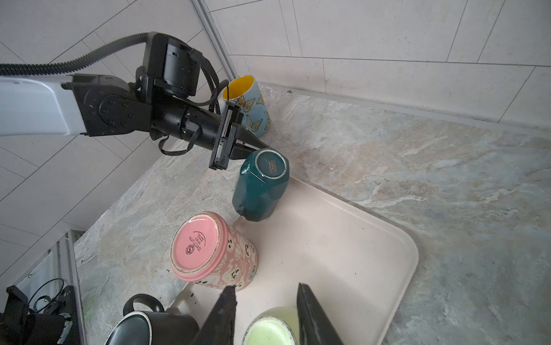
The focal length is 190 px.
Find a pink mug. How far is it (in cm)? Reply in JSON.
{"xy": [213, 256], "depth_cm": 23.1}
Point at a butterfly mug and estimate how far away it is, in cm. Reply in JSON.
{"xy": [245, 95], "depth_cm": 41.8}
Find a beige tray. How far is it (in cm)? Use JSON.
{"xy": [322, 243], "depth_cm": 30.8}
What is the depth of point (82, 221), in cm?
61.5
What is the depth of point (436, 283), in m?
0.237
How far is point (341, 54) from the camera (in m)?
0.428
